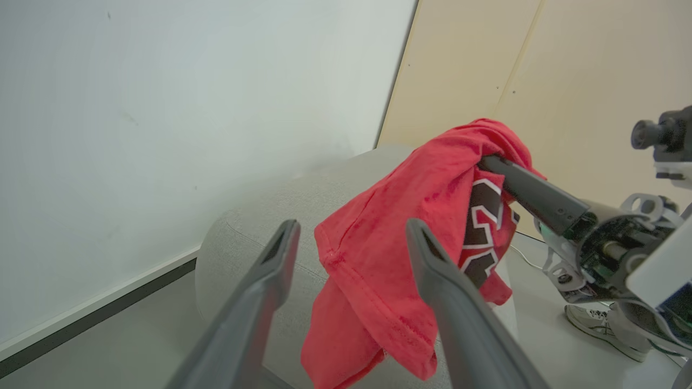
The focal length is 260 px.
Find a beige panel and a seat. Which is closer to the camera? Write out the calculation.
Beige panel: pixel (486, 65), depth ≈ 135.4 cm
Seat: pixel (243, 249), depth ≈ 42.7 cm
Compare the depths: 42.7 < 135.4
Closer to the camera: seat
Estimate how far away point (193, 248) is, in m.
0.718
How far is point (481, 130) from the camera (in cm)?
18.0
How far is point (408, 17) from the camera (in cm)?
145.7
